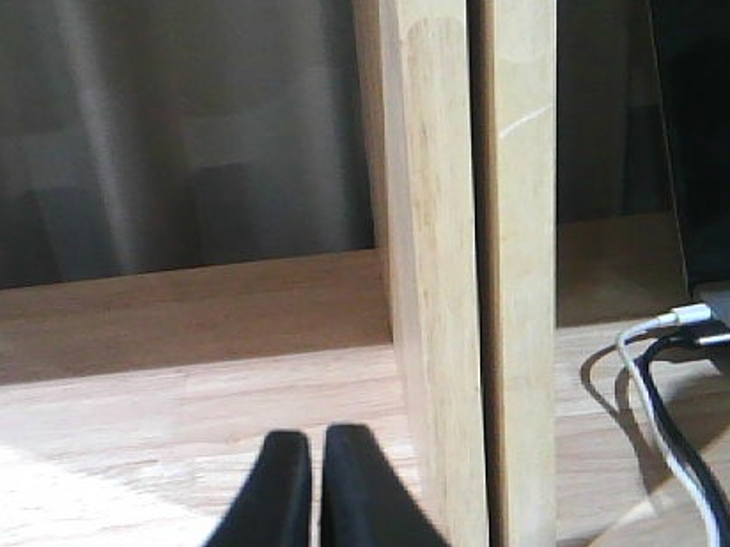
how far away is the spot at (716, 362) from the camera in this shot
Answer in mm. Somewhere near 434 mm.
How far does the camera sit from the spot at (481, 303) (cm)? Depth: 28.1 cm.
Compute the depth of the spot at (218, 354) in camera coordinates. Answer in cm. I'd say 47.9 cm.
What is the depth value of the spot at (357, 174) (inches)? Around 25.1 in.
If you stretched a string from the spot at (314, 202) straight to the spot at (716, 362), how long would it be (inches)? Straight line: 12.3 in.
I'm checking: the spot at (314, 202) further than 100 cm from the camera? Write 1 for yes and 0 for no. 0
